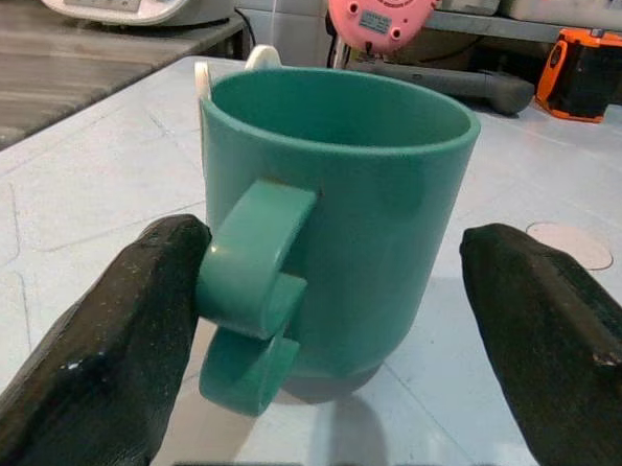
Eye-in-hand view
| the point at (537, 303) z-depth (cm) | 7.2 |
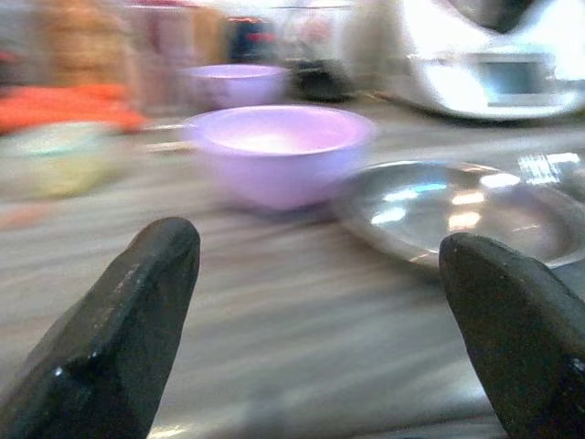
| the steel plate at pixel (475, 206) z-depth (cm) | 28.2 |
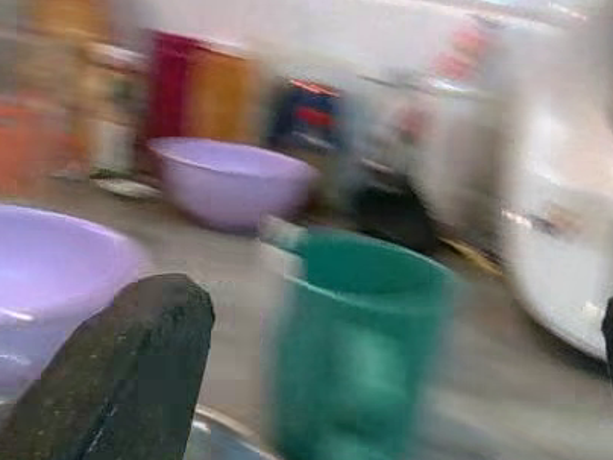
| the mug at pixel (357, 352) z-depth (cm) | 22.4 |
